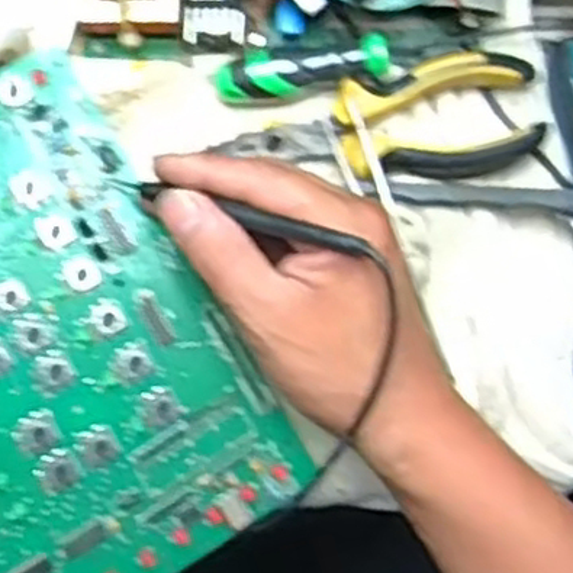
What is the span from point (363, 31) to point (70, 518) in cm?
25.3

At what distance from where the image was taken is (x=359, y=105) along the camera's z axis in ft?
1.427

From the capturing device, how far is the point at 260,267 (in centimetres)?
37.4

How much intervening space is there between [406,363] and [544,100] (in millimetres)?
154

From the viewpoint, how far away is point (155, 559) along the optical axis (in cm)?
40.5

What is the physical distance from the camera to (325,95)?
449 mm

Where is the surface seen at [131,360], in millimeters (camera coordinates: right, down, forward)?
(-65, 31, 409)

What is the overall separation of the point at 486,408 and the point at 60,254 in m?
0.192

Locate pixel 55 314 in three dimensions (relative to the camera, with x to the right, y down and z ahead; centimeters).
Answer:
(-9.7, 1.2, 40.3)

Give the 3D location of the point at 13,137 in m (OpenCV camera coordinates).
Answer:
(-0.116, -0.064, 0.404)

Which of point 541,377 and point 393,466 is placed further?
point 541,377

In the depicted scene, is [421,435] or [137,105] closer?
[421,435]

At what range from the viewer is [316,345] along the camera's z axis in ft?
1.209

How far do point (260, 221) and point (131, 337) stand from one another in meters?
0.080

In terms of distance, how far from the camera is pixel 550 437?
1.402ft

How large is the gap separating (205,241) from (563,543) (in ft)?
0.563

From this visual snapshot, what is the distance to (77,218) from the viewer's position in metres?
0.406

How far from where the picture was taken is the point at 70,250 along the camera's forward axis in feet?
1.332

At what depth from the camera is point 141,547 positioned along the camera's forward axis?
406 mm

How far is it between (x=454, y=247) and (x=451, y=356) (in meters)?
0.047

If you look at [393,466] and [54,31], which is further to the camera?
[54,31]
